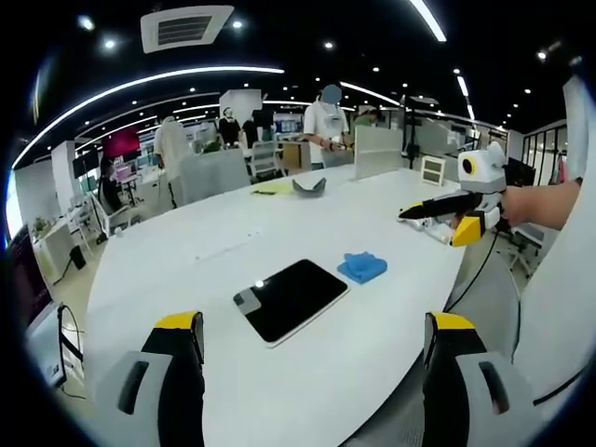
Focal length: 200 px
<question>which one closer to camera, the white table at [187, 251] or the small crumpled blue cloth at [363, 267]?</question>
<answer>the small crumpled blue cloth</answer>
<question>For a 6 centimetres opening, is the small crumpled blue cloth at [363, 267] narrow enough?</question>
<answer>no</answer>
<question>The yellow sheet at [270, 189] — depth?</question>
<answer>112 centimetres</answer>
